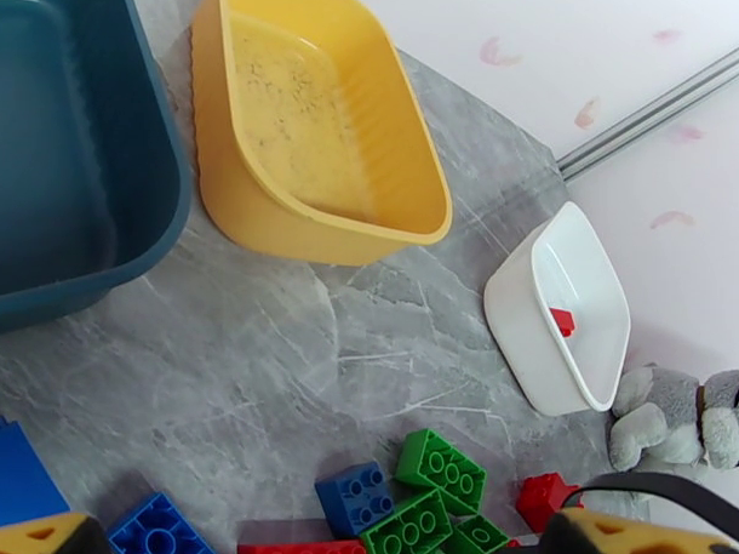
### Would a gripper nudging the white plastic tub at pixel column 517, row 317 straight to the image's closest side edge push it right or left?
right

### Turning the image 90 degrees clockwise, in which half would the dark teal plastic tub at pixel column 165, row 189 land, top or bottom?
top

